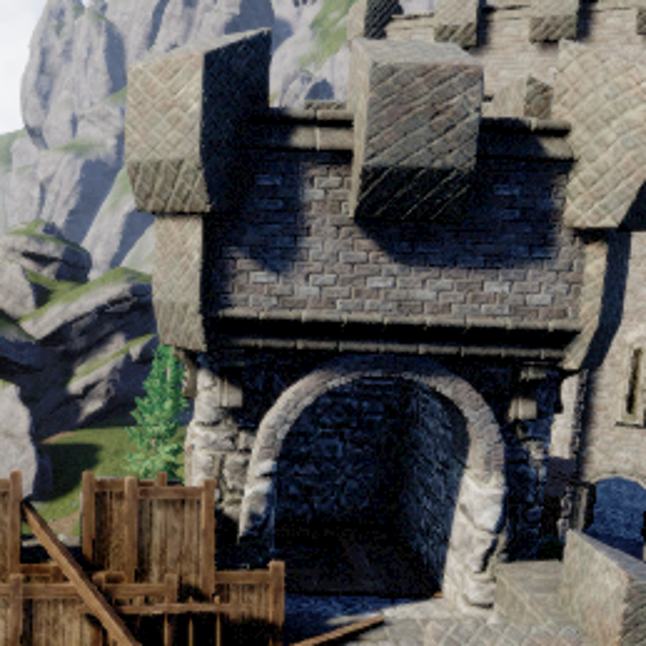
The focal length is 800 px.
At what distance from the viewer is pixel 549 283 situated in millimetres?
10820

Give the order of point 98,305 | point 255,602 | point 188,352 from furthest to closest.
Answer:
point 98,305 > point 188,352 > point 255,602

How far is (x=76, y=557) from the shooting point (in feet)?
33.1

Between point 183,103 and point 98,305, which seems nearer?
point 183,103

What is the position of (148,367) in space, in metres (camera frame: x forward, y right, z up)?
(69.09, -15.72, -4.10)

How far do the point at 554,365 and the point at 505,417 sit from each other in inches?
38.5

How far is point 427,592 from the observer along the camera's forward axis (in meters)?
12.6

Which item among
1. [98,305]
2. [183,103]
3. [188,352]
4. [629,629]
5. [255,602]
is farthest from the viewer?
[98,305]

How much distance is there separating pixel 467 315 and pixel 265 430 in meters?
3.01

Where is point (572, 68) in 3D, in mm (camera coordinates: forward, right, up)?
(10648, 2954, 3077)

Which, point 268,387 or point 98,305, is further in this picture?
point 98,305

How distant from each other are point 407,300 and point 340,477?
582cm

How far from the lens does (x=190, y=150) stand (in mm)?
9440

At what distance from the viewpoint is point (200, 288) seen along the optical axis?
9952mm

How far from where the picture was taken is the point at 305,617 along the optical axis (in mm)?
11255

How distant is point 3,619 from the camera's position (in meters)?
9.24

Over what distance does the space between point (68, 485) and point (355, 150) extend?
176 ft

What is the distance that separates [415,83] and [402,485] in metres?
8.01

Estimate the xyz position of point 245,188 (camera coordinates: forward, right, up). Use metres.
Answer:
(10.06, -1.02, 1.65)

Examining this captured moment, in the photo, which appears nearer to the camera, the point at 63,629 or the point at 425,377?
the point at 63,629

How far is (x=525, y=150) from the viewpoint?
10512 millimetres

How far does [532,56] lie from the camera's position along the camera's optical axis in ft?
91.1

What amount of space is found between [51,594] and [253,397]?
3.68m
